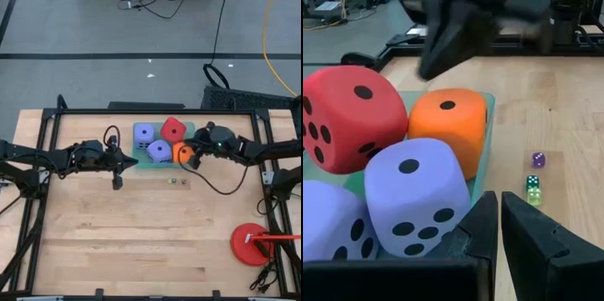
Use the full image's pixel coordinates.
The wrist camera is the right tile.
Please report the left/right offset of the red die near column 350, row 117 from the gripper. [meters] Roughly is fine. 0.11 m to the left
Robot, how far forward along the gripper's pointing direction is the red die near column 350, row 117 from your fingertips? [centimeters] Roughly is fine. 13 cm
